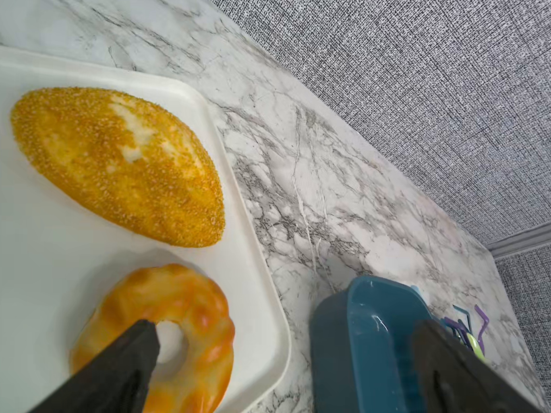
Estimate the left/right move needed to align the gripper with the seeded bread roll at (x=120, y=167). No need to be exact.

Left 11 cm

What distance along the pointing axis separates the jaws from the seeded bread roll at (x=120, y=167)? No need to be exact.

Approximately 11 cm

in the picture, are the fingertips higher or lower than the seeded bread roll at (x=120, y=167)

Lower

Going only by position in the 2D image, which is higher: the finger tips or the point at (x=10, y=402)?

The finger tips

